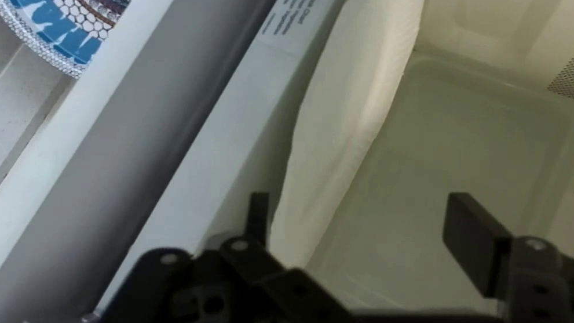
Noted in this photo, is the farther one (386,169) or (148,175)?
(386,169)

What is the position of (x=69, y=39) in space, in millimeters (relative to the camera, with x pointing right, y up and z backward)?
(-275, 155, -534)

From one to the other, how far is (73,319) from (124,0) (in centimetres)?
48.5

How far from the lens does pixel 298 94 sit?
0.23 m

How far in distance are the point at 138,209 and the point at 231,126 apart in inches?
2.57

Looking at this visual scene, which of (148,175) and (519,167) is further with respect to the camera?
(519,167)

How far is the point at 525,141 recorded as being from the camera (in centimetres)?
48.2

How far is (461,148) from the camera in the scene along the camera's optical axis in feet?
1.61

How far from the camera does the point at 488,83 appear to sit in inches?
19.57

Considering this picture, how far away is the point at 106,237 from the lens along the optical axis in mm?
207

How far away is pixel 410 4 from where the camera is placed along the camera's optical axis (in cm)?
27.3

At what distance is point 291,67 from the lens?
0.718 ft

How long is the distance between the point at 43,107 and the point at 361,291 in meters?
0.53

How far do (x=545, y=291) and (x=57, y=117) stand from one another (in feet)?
0.59

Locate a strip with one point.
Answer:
(238, 113)

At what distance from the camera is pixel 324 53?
213mm

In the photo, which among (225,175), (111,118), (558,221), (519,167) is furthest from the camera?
(519,167)

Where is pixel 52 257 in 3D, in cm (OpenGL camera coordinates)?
(-10.1, -4.1, -18.0)
